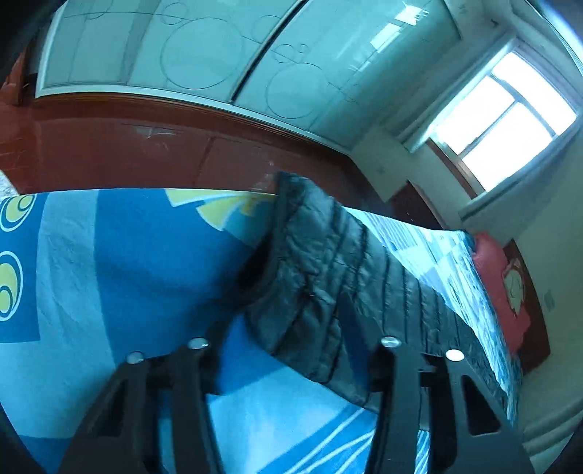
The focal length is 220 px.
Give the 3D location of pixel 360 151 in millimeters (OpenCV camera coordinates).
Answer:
(690, -975, 2161)

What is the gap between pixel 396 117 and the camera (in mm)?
1778

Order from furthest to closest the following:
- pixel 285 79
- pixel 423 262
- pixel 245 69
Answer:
pixel 285 79
pixel 245 69
pixel 423 262

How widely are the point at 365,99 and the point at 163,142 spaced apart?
68.42 inches

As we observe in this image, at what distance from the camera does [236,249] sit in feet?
0.460

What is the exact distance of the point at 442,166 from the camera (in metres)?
1.553

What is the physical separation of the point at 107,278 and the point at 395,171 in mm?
2199

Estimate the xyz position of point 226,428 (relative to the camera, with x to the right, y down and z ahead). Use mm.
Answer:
(-33, 88, 76)

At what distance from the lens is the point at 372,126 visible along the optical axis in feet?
6.592

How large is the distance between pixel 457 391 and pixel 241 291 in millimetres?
115

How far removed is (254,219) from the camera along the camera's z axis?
6.45 inches

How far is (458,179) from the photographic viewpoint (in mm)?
1480

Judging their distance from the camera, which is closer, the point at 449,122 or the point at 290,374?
the point at 290,374

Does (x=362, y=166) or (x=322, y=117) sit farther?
(x=362, y=166)

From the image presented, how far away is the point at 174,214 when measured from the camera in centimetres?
12.6

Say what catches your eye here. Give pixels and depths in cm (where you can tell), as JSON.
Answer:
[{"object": "sheet", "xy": [127, 255], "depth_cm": 9.4}, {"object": "bright window", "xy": [502, 120]}, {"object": "jacket", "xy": [320, 263]}, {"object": "pale wardrobe", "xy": [182, 54]}]

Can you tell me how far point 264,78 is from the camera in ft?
4.002

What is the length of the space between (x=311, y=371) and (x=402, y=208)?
172.9 centimetres
